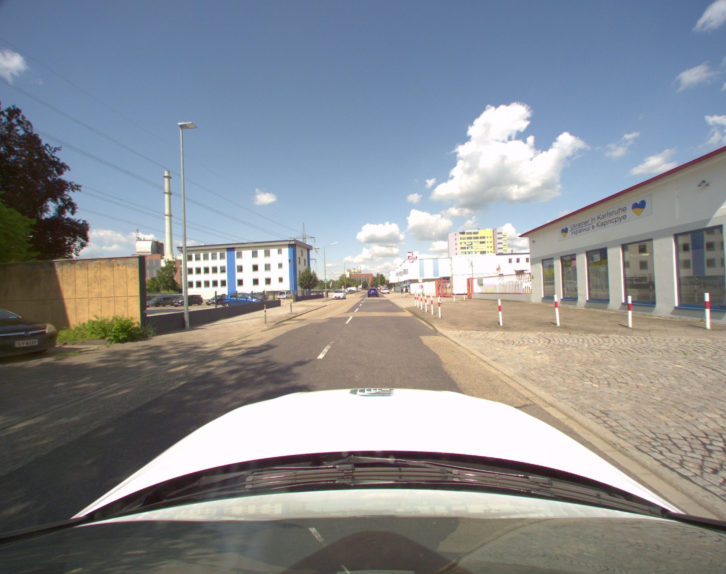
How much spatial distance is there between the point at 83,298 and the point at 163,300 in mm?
2313

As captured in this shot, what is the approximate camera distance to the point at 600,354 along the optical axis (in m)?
5.62

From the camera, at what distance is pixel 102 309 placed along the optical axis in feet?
31.4

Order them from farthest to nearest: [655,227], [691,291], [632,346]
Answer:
[655,227]
[691,291]
[632,346]

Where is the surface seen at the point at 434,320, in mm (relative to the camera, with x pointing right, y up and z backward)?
(2952, -1522, -12090)

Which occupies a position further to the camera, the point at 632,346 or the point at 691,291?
the point at 691,291

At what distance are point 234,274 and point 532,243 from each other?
191 feet

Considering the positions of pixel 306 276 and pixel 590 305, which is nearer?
pixel 590 305

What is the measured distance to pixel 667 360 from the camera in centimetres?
493

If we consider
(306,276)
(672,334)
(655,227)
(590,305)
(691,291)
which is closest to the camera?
(672,334)

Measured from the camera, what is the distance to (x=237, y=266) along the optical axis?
196ft

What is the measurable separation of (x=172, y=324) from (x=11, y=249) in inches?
293

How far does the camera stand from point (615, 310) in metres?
11.0

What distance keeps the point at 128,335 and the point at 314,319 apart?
823 cm

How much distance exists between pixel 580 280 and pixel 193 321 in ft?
60.2

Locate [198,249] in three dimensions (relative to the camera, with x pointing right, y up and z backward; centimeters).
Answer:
(-3758, 776, -6030)

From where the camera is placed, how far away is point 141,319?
9.43 metres

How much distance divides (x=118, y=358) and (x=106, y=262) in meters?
4.44

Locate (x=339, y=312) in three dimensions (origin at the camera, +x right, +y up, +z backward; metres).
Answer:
(-2.08, -1.92, -19.45)

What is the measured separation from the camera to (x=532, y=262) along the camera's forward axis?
17727 millimetres

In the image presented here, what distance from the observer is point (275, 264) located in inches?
2314

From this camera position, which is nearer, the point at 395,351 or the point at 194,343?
the point at 395,351

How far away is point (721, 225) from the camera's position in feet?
24.0
